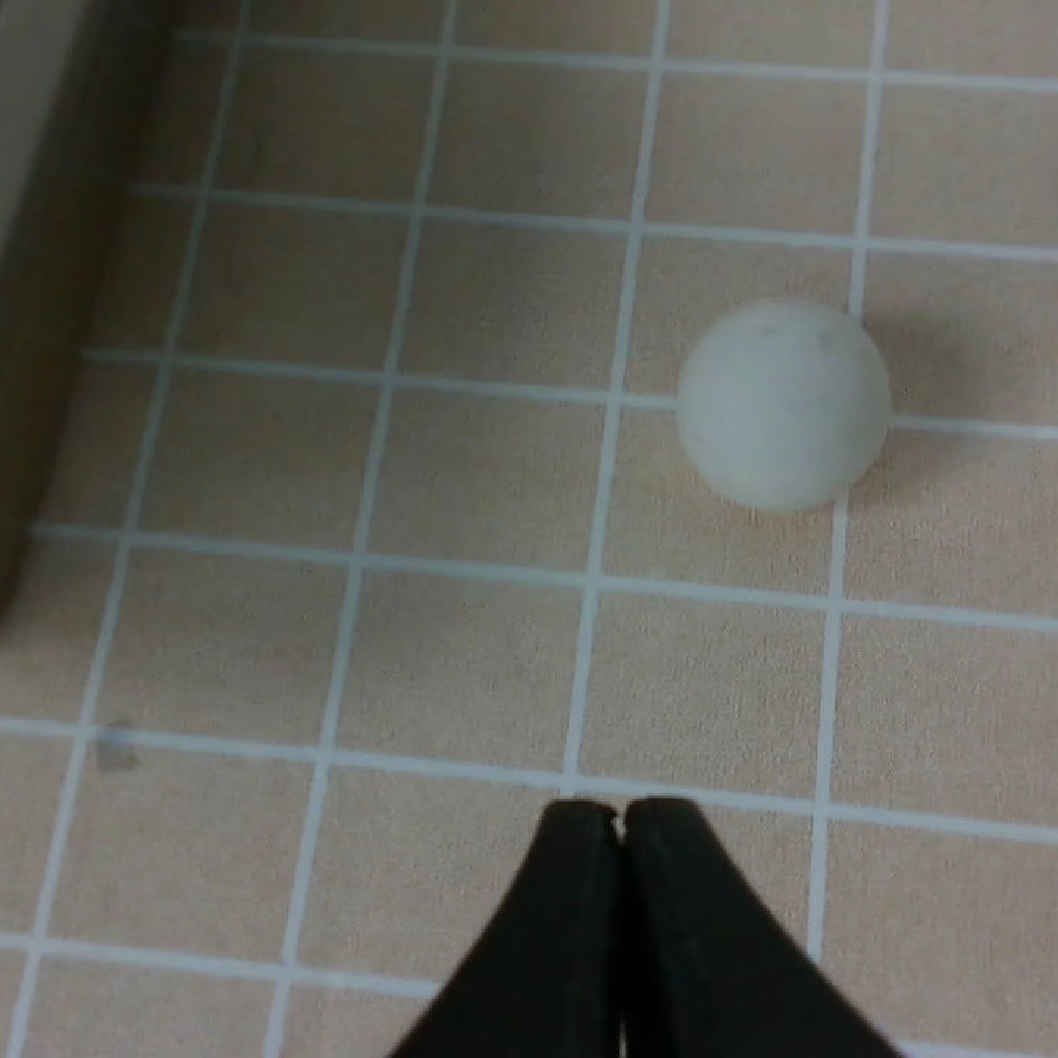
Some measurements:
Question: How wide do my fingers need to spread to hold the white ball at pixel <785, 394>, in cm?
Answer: 3.8

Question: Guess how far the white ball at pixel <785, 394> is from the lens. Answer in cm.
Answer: 23.6

